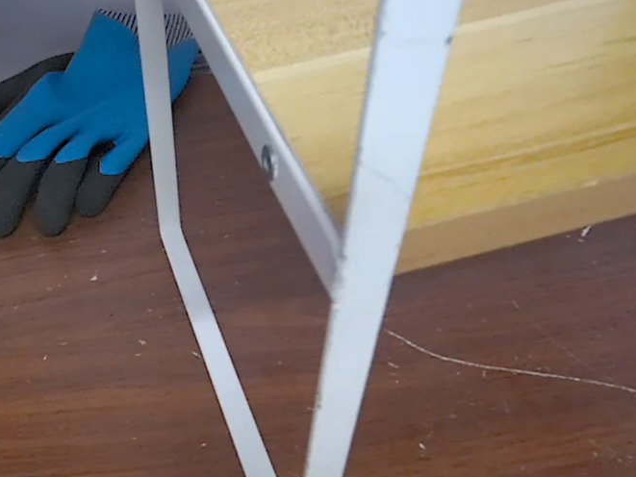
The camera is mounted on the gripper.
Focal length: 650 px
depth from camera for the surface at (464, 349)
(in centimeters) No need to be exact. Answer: 33 centimeters
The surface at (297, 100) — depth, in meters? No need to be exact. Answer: 0.16 meters
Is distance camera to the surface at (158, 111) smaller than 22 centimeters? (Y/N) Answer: N
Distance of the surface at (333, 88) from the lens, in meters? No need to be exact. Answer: 0.16 meters
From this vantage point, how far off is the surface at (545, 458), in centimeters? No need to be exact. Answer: 29 centimeters
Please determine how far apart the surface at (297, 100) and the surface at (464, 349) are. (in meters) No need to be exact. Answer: 0.20 meters
